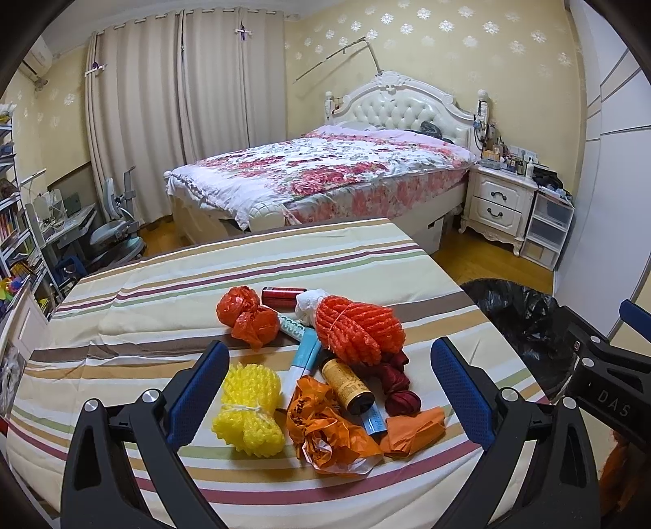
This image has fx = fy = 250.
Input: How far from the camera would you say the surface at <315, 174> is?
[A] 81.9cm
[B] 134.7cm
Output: [A]
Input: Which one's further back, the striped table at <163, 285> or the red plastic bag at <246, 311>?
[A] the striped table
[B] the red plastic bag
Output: [A]
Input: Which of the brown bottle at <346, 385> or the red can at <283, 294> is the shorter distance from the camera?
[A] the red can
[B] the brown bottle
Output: [B]
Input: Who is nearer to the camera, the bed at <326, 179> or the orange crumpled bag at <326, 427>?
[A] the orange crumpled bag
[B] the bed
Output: [A]
